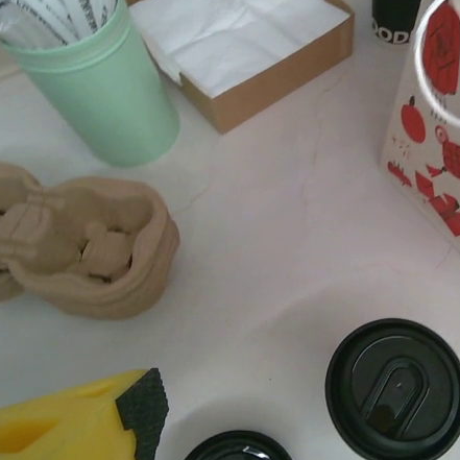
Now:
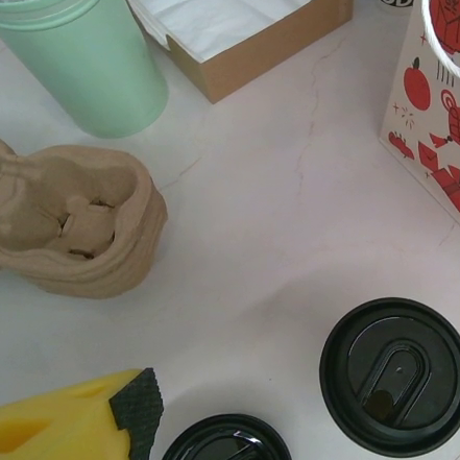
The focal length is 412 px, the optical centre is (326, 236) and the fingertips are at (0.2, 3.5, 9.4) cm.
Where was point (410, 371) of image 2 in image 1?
[410, 387]
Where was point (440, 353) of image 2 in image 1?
[437, 369]
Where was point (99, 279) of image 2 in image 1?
[118, 301]
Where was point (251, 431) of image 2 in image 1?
[260, 446]
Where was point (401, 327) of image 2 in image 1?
[400, 345]
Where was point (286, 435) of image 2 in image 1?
[292, 451]
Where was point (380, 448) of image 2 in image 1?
[382, 459]
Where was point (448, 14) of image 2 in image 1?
[439, 60]
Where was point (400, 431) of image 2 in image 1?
[401, 443]
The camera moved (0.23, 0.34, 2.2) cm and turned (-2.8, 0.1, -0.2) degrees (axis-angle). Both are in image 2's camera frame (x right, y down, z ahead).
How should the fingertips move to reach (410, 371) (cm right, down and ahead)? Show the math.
Match in image 1: (410, 387)
Lens distortion: small
Corrected for the turn = (410, 387) rotated by (2.8, -0.1, 0.2) degrees = (407, 365)
Parallax in y = 365 - 371 = -6 px, too small to triangulate
Depth by eye ≈ 22.9 cm
Right of the camera = (x - centre x) * depth / focal length = (410 - 326) * 22.9 / 412 = 4.7 cm
Down from the camera = (y - centre y) * depth / focal length = (371 - 236) * 22.9 / 412 = 7.5 cm
Offset = (right, down, depth) - fingertips = (4.7, 7.5, 22.9) - (0.2, 3.5, 9.4) = (4.5, 4.0, 13.5) cm
If I closed now, would that point be between the fingertips? no
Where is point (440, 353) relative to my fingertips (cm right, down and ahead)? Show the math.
Match in image 1: (437, 369)
Lens distortion: small
Corrected for the turn = (437, 369) rotated by (2.8, -0.1, 0.2) degrees = (434, 347)
Parallax in x = 434 - 440 = -6 px, too small to triangulate
Depth by eye ≈ 23.1 cm
Right of the camera = (x - centre x) * depth / focal length = (440 - 326) * 23.1 / 412 = 6.4 cm
Down from the camera = (y - centre y) * depth / focal length = (353 - 236) * 23.1 / 412 = 6.6 cm
Offset = (right, down, depth) - fingertips = (6.4, 6.6, 23.1) - (0.2, 3.5, 9.4) = (6.2, 3.1, 13.7) cm
If I closed now, would that point be between the fingertips? no
